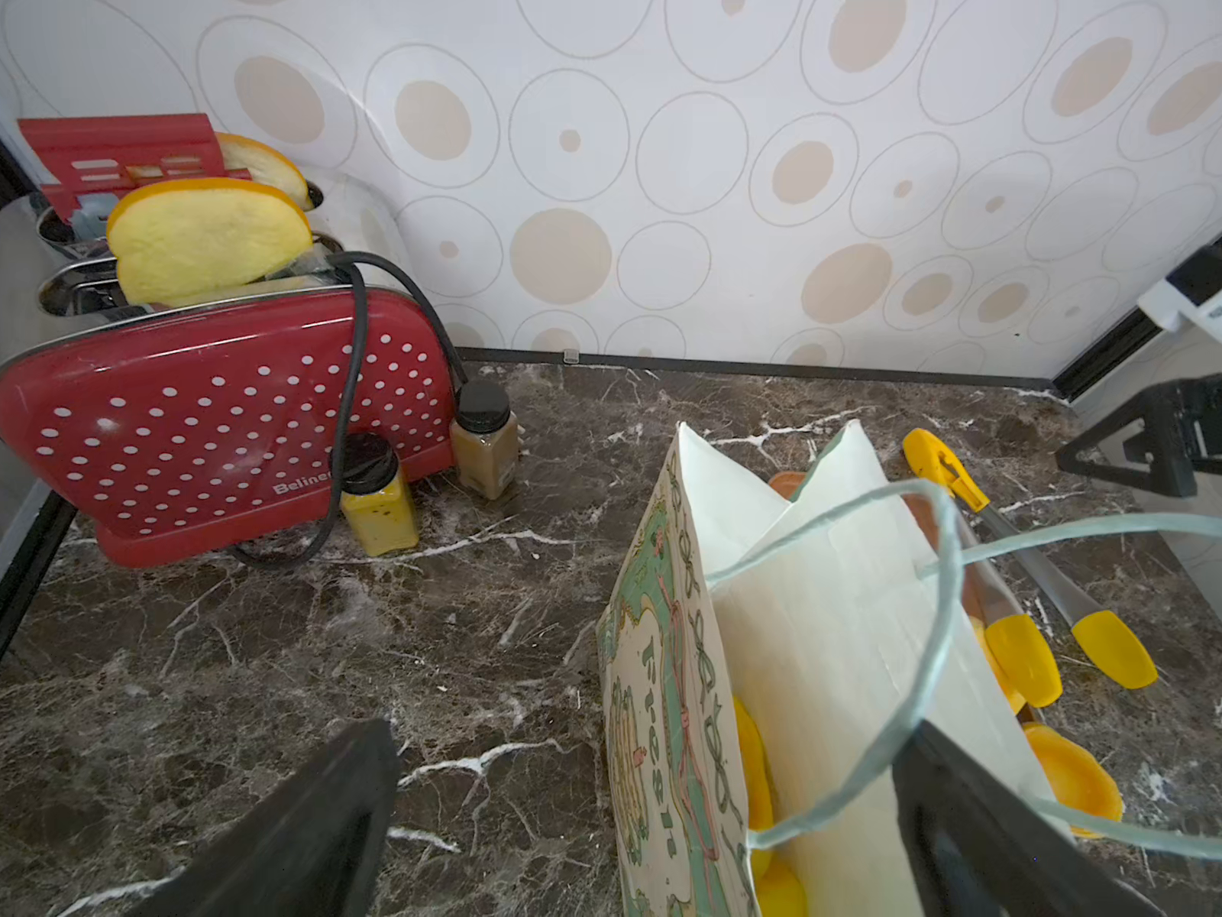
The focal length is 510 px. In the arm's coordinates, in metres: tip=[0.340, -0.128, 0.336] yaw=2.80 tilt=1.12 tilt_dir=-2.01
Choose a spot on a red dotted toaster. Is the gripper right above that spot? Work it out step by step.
Red dotted toaster: pixel (167, 415)
Going straight down, the gripper lands at: (547, 835)
Gap right in the picture ≈ -0.252 m
Gap up in the picture ≈ 0.187 m
Picture right, in the arm's axes = (cos(yaw), sin(yaw)) = (cos(2.80), sin(2.80)) = (-0.942, 0.335)
Picture up, in the arm's axes = (-sin(yaw), cos(yaw)) = (-0.335, -0.942)
Move = gap right · picture right + gap up · picture up = -0.252 · (-0.942, 0.335) + 0.187 · (-0.335, -0.942) = (0.175, -0.261) m
Goal = tip + move = (0.340, -0.128) + (0.175, -0.261) = (0.515, -0.389) m
Distance to move = √(0.175² + (-0.261)²) = 0.314 m
Lined up (within 0.02 m)? 0.314 ≥ 0.02, so no
